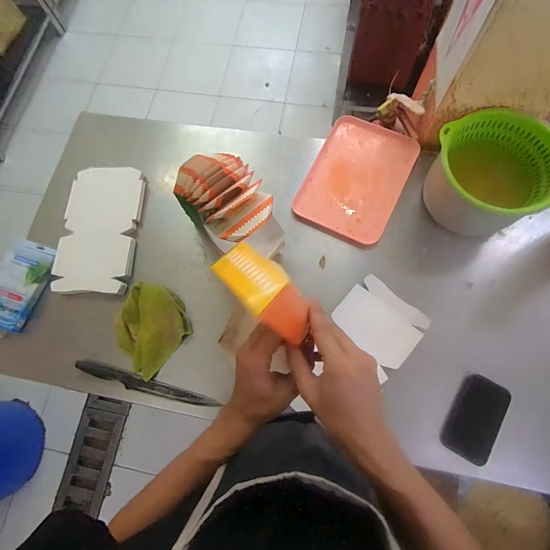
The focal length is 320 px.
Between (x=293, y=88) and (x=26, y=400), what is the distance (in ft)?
7.482

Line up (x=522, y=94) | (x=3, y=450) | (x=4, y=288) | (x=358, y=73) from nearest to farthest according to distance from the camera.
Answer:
1. (x=522, y=94)
2. (x=4, y=288)
3. (x=3, y=450)
4. (x=358, y=73)

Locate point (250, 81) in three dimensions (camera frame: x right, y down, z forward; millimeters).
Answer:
(-158, -1255, 2057)

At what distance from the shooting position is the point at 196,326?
722mm

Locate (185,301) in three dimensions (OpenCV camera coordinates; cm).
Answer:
(-20.7, 6.1, 73.8)

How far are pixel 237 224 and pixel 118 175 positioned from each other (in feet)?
1.620

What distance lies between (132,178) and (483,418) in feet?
3.092

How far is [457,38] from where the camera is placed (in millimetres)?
646

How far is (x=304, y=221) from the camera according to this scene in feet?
2.469

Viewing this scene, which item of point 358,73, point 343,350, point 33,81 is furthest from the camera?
point 33,81

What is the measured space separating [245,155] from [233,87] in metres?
1.489

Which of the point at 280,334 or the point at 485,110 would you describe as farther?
the point at 485,110

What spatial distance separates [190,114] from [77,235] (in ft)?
4.943

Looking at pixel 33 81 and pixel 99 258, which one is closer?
pixel 99 258

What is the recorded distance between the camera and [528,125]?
0.642 m

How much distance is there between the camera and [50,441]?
1524 millimetres

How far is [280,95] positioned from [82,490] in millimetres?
2365

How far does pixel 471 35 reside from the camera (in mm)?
565

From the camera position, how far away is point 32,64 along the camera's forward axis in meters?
2.046

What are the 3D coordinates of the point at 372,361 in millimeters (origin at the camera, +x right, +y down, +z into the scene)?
(101, 90, 330)

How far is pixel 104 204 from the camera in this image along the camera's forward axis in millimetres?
796

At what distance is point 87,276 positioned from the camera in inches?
30.93

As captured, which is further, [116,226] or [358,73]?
[358,73]
